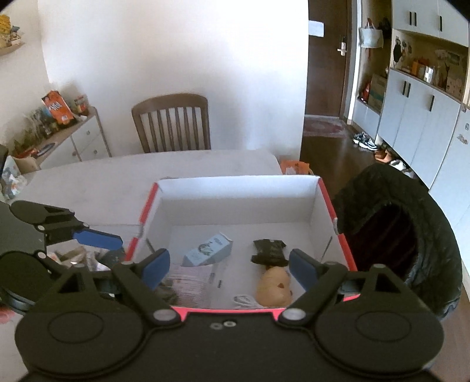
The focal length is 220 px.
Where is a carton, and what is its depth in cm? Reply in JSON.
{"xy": [209, 250], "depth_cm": 33.6}
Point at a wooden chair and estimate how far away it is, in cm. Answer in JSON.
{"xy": [172, 123], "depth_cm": 119.3}
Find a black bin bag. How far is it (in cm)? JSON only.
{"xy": [397, 235], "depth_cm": 47.3}
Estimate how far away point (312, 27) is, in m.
1.797
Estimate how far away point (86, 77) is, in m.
0.940
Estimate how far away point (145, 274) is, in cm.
9.3
